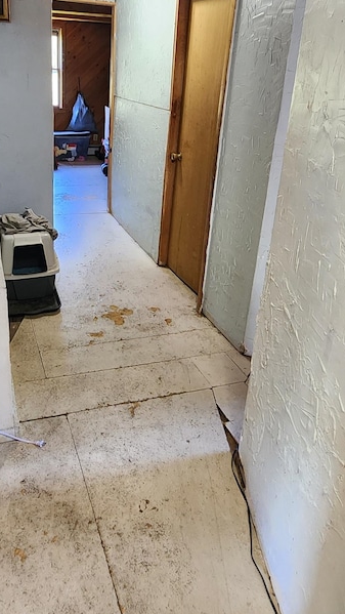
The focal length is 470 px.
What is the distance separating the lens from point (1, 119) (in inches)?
117

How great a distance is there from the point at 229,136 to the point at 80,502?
191 centimetres

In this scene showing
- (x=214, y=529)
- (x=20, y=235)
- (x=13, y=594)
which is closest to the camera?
(x=13, y=594)

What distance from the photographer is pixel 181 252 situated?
3.41m

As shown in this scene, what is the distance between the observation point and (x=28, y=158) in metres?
3.17

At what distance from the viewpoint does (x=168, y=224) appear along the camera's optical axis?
3501 millimetres

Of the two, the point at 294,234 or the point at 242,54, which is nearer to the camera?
the point at 294,234

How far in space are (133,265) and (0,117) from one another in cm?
146

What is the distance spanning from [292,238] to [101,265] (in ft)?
7.89

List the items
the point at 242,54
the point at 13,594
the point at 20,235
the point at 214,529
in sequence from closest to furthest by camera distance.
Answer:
the point at 13,594 → the point at 214,529 → the point at 242,54 → the point at 20,235

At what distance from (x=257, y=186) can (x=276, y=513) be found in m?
1.47

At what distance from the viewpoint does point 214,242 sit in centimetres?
283

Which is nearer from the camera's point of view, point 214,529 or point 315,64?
point 315,64

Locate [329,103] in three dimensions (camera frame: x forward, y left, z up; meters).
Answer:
(1.16, -0.39, 0.52)

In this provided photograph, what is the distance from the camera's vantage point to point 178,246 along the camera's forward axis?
3.44 meters

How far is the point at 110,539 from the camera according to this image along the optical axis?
1.68 metres

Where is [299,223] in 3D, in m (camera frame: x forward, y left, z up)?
(1.33, -0.36, 0.24)

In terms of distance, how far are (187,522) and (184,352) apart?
104 centimetres

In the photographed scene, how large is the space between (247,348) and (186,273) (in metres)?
0.89

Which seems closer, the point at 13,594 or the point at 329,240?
the point at 329,240

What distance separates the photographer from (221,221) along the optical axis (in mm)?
2727

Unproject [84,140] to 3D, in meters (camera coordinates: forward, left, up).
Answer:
(7.17, 1.43, 2.71)

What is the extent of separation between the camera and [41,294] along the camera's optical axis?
2.93 metres
